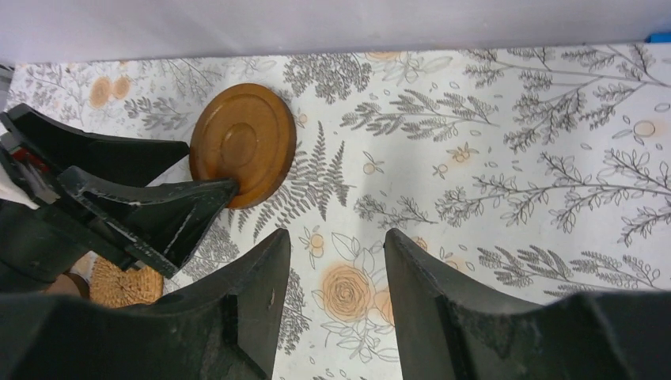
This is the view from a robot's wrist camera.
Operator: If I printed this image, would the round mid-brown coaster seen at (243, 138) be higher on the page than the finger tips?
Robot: yes
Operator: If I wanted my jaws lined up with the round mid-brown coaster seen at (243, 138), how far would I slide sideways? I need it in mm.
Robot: left by 82 millimeters
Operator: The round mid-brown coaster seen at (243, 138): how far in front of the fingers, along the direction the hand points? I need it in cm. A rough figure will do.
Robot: 14 centimeters
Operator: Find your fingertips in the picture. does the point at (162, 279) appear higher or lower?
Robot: lower
